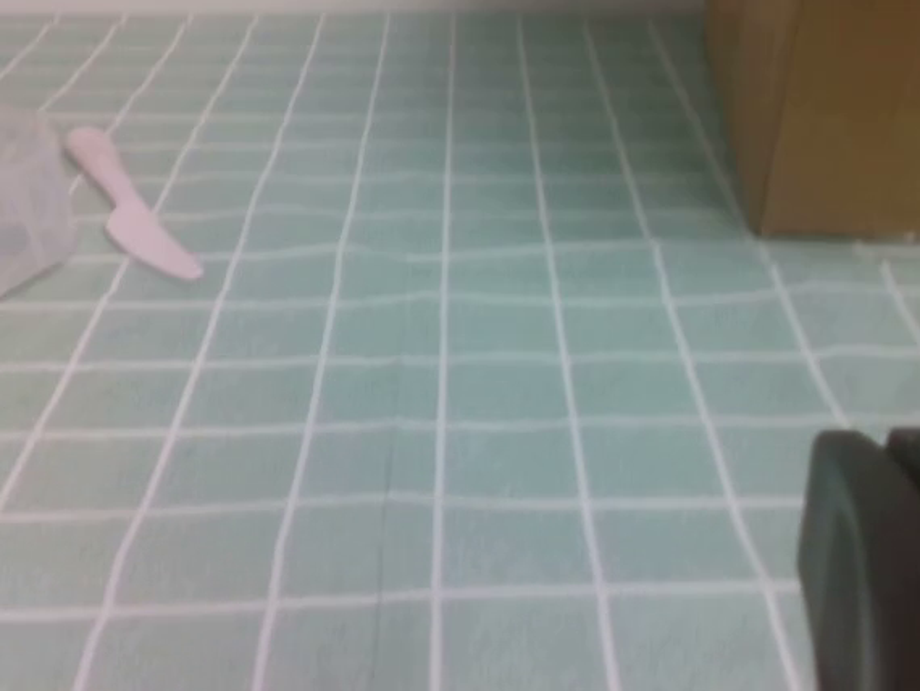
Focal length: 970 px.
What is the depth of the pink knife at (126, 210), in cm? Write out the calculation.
Real size ≈ 2.3 cm
Opposite edges: (105, 225), (142, 199)
Size in the image = sqrt((142 - 105)^2 + (225 - 199)^2) = 45 px
Depth = focal length * real size / size in the image = 970 * 2.3 / 45 = 49.6 cm
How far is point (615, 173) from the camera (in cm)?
50.9
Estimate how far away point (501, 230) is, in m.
0.462
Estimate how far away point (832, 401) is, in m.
0.355
